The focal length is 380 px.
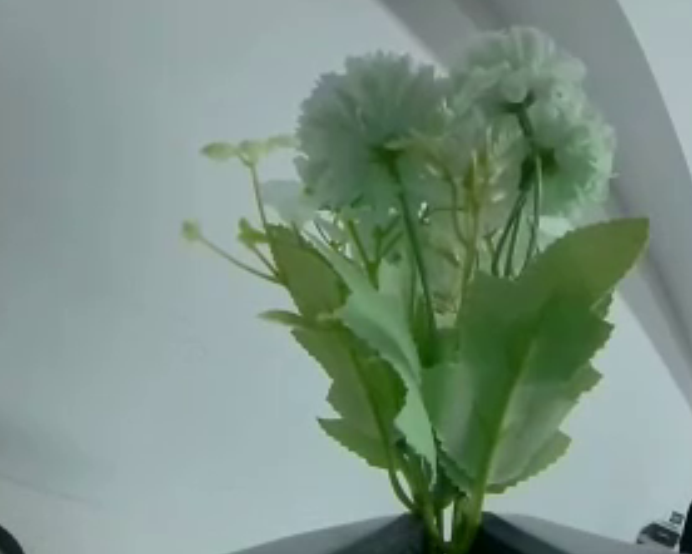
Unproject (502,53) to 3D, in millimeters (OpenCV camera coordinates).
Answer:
(44, -71, 104)

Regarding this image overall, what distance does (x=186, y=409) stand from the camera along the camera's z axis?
331mm

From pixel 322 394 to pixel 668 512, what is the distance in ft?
6.306

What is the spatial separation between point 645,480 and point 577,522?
501 mm

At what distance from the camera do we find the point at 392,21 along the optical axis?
0.401 meters

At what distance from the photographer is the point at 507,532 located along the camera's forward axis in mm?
75

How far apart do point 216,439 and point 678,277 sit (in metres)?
1.029

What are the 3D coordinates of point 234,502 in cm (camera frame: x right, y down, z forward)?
(-12.2, 21.9, 34.6)

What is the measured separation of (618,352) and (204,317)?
2.659 ft

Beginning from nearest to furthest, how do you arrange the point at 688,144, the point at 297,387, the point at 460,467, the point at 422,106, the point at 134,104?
the point at 460,467
the point at 422,106
the point at 134,104
the point at 297,387
the point at 688,144

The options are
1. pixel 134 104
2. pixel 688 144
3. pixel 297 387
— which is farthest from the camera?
pixel 688 144

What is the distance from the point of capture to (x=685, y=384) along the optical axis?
98.8 cm

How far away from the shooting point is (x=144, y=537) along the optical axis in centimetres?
30.2

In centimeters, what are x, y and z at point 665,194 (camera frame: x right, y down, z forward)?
(57.4, -17.7, 53.9)

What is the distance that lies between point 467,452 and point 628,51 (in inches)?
22.19

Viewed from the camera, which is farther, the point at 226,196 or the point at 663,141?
the point at 663,141

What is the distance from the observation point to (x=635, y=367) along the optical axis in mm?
739

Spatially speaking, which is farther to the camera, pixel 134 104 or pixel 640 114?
pixel 640 114

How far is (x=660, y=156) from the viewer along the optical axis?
484 millimetres

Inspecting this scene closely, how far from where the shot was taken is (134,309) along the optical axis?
31.3 cm

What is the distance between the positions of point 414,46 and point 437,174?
0.396m

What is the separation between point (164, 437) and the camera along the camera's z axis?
321 mm

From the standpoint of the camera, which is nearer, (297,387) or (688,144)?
(297,387)
